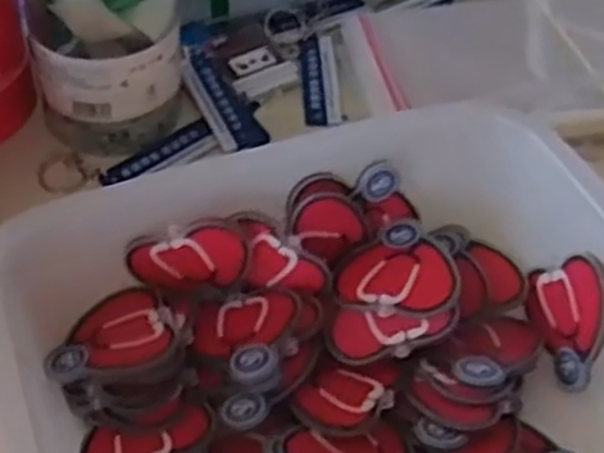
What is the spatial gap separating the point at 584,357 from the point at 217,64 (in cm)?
24.5

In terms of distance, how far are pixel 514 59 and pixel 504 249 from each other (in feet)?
0.526

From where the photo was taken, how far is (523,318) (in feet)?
1.314

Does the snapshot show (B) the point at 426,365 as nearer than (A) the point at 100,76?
Yes

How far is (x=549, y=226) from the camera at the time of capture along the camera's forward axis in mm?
387

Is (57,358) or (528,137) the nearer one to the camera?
(57,358)

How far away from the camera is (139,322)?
35.7 cm

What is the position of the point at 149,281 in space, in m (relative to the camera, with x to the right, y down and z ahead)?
(-0.065, 0.023, 0.373)

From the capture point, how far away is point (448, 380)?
0.357 m

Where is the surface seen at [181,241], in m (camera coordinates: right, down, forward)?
(-0.049, 0.006, 0.360)

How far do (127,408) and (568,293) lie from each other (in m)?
0.182

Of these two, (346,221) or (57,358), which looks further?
(346,221)

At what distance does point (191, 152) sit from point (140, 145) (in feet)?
0.087

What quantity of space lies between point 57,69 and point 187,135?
81mm

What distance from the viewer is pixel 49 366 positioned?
1.133 feet

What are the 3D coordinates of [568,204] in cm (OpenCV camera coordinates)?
(10.7, -0.9, 37.8)

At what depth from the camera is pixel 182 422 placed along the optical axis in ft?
1.112

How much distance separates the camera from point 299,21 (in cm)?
52.5

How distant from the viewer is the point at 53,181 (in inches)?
17.39

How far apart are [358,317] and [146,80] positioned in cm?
15.3

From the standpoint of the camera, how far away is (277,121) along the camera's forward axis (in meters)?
0.480
